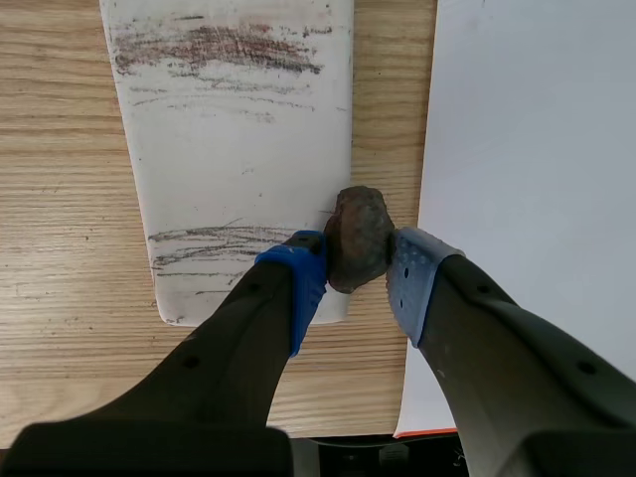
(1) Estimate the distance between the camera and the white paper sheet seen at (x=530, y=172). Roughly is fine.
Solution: 114 mm
